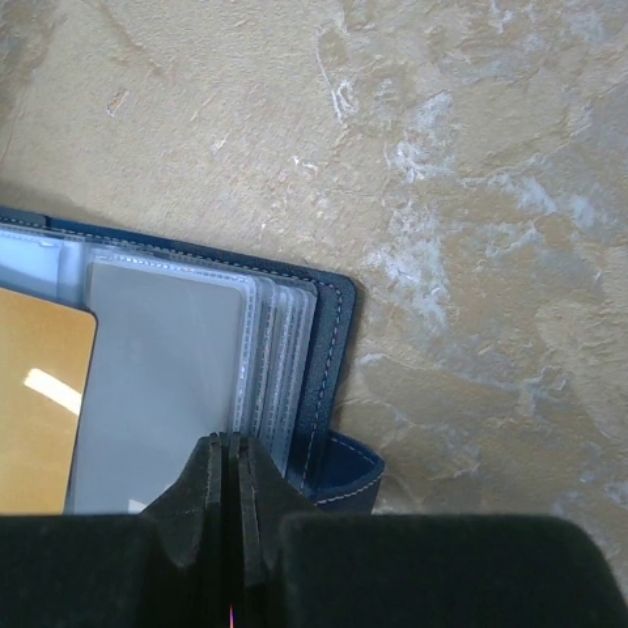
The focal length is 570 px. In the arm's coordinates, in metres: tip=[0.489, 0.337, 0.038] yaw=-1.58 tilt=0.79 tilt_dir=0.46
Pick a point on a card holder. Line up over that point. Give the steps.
Card holder: at (332, 467)
Spot straight below the gripper: (239, 418)
Offset right in the picture ~ 0.022 m
Offset up in the picture ~ -0.015 m
Picture right, in the arm's axes = (cos(yaw), sin(yaw)) = (cos(-1.58), sin(-1.58)) = (-0.009, -1.000)
Picture up, in the arm's axes = (-sin(yaw), cos(yaw)) = (1.000, -0.009)
Move = offset right * picture right + offset up * picture up = 0.022 * (-0.009, -1.000) + (-0.015) * (1.000, -0.009) = (-0.015, -0.022) m
Goal = tip + move = (0.489, 0.337) + (-0.015, -0.022) = (0.474, 0.315) m
Distance to move = sqrt((-0.015)**2 + (-0.022)**2) = 0.027 m
Already lined up (within 0.02 m)? 0.027 >= 0.02, so no
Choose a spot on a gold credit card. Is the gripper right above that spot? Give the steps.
Gold credit card: at (8, 340)
Spot straight below the gripper: (239, 418)
Offset right in the picture ~ -0.075 m
Offset up in the picture ~ 0.016 m
Picture right, in the arm's axes = (cos(yaw), sin(yaw)) = (cos(-1.58), sin(-1.58)) = (-0.009, -1.000)
Picture up, in the arm's axes = (-sin(yaw), cos(yaw)) = (1.000, -0.009)
Move = offset right * picture right + offset up * picture up = -0.075 * (-0.009, -1.000) + 0.016 * (1.000, -0.009) = (0.017, 0.075) m
Goal = tip + move = (0.489, 0.337) + (0.017, 0.075) = (0.506, 0.412) m
Distance to move = sqrt(0.017**2 + 0.075**2) = 0.077 m
Lined up (within 0.02 m)? 0.077 >= 0.02, so no
